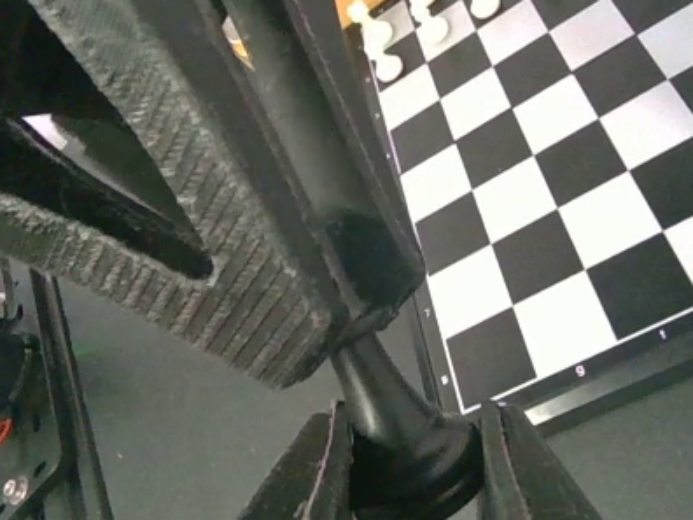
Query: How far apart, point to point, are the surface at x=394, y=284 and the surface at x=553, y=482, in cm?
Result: Approx. 3.1 centimetres
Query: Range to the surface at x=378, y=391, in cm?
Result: Approx. 8.8 centimetres
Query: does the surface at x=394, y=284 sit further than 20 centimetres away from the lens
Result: No
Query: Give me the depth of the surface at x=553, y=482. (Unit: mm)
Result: Approx. 69 millimetres
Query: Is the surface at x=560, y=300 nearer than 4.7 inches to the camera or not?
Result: No
